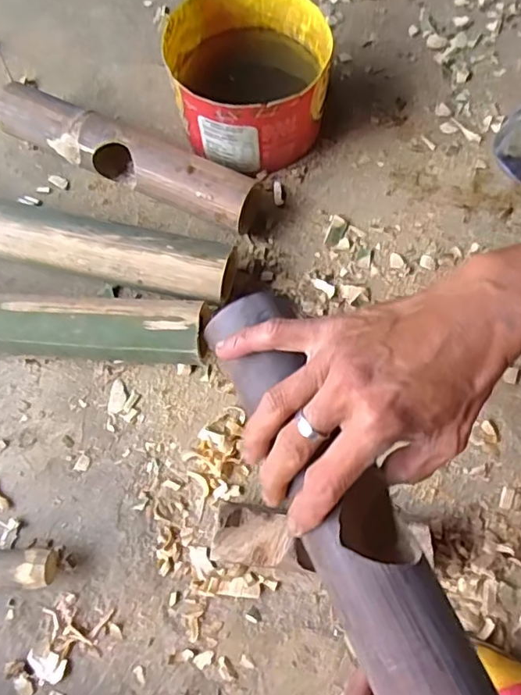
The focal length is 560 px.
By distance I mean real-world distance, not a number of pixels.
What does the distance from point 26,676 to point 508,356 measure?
420mm

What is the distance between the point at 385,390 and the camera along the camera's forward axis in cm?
25.7

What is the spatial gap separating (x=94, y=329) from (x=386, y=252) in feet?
0.90

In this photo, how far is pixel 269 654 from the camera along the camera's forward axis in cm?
43.5

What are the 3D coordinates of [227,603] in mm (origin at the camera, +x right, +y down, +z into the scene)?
(-26, 202, 447)

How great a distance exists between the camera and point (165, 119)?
59.5cm

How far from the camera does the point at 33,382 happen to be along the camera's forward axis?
505 mm

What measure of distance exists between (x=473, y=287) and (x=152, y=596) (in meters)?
0.34

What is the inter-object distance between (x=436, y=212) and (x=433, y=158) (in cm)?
6.0

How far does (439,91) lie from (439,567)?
1.511 feet

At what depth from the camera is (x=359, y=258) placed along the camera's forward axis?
0.53 meters

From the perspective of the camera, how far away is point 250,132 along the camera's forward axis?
49.9cm

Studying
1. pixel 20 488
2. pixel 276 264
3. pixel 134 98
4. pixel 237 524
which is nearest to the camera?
pixel 237 524

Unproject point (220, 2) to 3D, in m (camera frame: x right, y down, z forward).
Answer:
(-0.038, -0.331, 0.539)

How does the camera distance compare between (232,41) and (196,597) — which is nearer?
(196,597)

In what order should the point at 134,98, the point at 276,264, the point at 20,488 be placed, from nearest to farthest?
the point at 20,488
the point at 276,264
the point at 134,98

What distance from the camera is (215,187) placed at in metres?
0.51

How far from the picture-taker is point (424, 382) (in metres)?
0.26

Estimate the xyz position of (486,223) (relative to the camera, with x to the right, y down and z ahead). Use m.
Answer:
(0.214, -0.117, 0.536)

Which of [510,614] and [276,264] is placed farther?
[276,264]

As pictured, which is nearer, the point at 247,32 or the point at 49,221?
the point at 49,221

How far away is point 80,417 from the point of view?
496 millimetres

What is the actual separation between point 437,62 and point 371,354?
0.47 metres
